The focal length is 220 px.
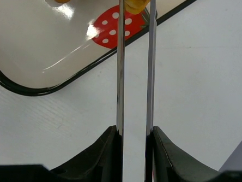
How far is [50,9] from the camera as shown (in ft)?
0.71

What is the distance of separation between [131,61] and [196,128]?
0.538 feet

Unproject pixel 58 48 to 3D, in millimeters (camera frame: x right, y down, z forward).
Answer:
(-64, -44, 230)

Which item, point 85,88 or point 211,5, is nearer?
point 85,88

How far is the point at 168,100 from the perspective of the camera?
30.2 cm

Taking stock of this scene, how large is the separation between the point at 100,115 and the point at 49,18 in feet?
0.41

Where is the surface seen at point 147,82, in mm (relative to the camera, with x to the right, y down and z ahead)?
(35, -10, 275)

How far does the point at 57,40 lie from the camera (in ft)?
0.74

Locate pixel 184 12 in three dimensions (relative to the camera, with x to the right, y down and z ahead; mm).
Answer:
(82, -100, 272)

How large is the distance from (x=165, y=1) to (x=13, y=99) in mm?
202

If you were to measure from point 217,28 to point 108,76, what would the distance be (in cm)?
17.1

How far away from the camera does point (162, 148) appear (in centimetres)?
10.2

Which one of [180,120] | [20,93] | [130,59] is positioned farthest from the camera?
[180,120]

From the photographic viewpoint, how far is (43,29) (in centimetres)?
22.0

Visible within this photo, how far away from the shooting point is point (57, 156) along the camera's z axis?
26.5 cm

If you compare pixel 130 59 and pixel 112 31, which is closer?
pixel 112 31

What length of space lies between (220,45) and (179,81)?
0.09m

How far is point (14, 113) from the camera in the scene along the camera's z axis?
0.768ft

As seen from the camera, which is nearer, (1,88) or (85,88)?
(1,88)

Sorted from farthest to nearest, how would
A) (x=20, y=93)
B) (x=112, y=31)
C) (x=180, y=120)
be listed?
(x=180, y=120), (x=112, y=31), (x=20, y=93)

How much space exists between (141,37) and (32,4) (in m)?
0.12

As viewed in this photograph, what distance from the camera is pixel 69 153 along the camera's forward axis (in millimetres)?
270

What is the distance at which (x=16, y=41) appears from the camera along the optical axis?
214mm
